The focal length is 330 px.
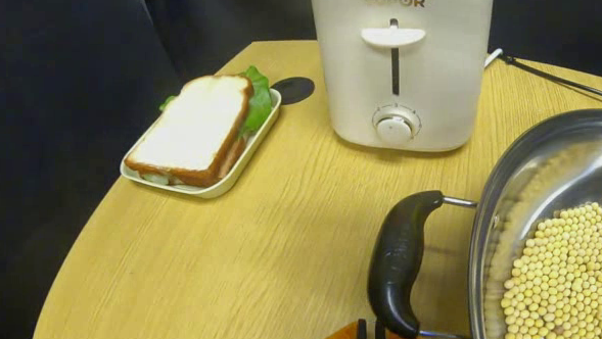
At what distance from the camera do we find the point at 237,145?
0.855 feet

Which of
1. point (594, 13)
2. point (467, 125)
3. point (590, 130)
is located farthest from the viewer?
point (594, 13)

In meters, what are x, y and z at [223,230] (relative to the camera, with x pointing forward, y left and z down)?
(0.232, 0.058, 0.049)

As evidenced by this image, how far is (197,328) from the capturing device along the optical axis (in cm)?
18.3

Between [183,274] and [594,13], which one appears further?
[594,13]

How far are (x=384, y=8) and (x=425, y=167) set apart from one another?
0.136 metres

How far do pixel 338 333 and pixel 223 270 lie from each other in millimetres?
107

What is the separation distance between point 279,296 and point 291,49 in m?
0.355

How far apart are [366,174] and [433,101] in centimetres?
7.9

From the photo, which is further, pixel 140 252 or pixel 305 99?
pixel 305 99

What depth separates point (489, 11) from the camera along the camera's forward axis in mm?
150

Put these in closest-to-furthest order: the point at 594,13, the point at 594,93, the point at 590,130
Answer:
the point at 590,130 < the point at 594,93 < the point at 594,13

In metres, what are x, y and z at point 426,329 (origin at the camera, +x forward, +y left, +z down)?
(0.154, -0.066, 0.103)

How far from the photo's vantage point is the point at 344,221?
21.5 centimetres

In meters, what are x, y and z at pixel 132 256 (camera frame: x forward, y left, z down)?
(0.234, 0.142, 0.075)

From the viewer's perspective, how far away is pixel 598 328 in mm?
108

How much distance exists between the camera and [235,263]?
21.1 centimetres

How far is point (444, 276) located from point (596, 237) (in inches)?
4.55

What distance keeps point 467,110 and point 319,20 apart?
123 millimetres

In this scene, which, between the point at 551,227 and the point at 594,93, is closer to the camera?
the point at 551,227

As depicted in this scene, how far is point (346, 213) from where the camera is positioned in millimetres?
219

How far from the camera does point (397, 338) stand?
114 mm

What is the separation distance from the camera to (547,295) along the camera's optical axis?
0.451 feet
